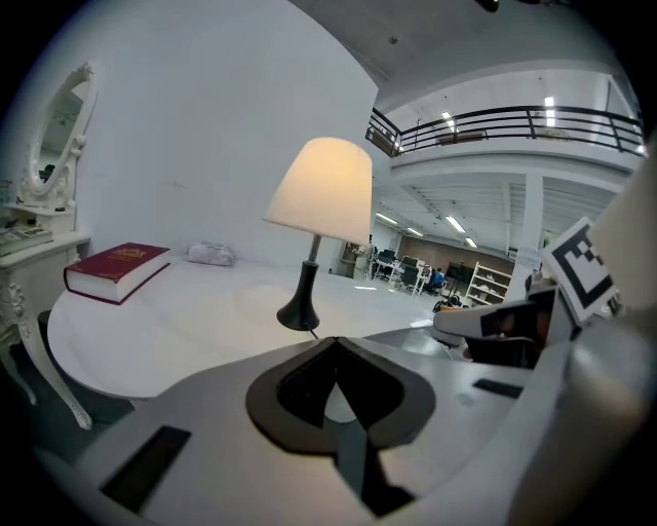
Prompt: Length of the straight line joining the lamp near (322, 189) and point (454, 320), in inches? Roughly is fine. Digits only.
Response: 9

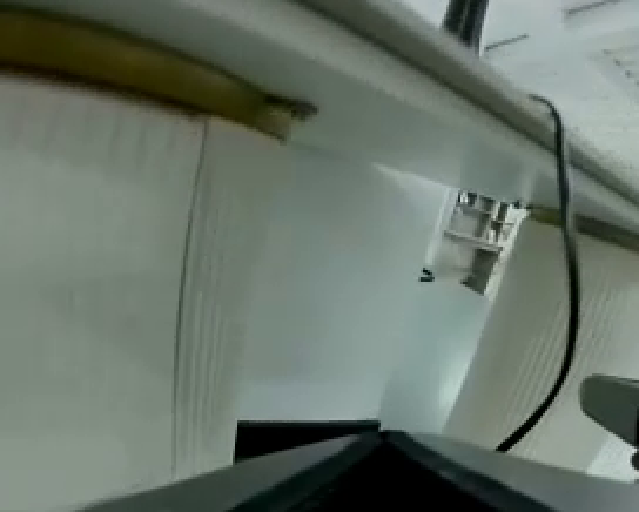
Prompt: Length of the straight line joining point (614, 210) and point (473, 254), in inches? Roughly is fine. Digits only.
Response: 156

